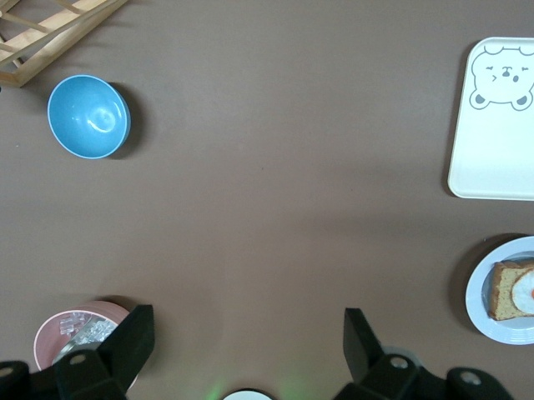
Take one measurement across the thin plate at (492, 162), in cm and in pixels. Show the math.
Physical span ≈ 27.0 cm
Edge pixels: (491, 37), (491, 198)
Span in the image = 198 - 37 = 161 px
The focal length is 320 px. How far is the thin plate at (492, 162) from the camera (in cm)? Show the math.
Distance = focal length · physical span / span in the image = 320 · 27.0 / 161 = 53.7 cm
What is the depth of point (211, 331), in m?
0.664
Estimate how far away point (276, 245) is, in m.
0.617
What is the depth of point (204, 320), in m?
0.659
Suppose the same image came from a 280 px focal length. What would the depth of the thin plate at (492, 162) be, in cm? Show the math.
Distance = focal length · physical span / span in the image = 280 · 27.0 / 161 = 47.0 cm
